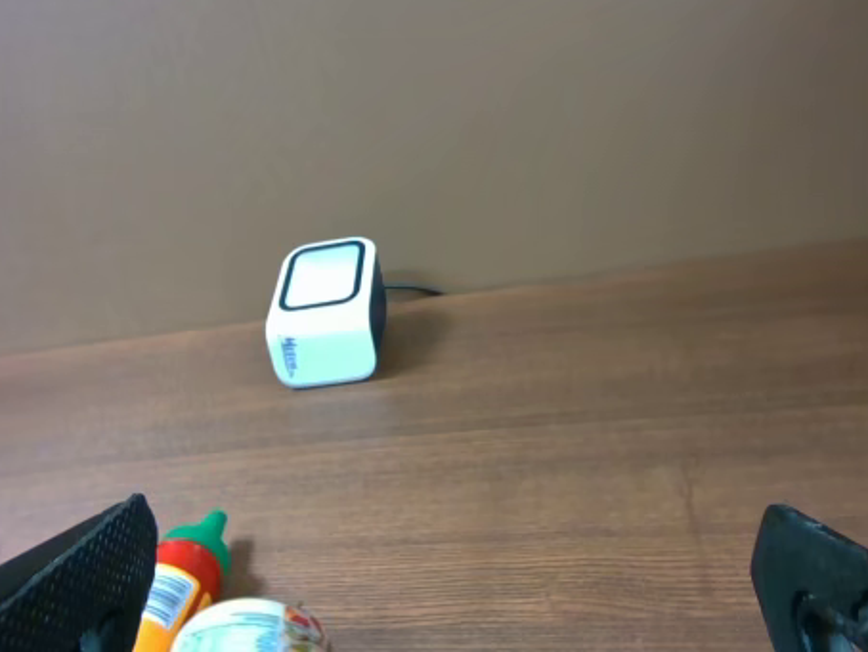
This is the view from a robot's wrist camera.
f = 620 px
How far is it, along the gripper's heading, from the fingertips to the bottle near <195, 557>?
A: 10 cm
B: 16 cm
Answer: B: 16 cm
what's the side-to-side gap from the fingers to the bottle near <195, 557>
A: 13 cm to the right
B: 13 cm to the left
Answer: B: 13 cm to the left
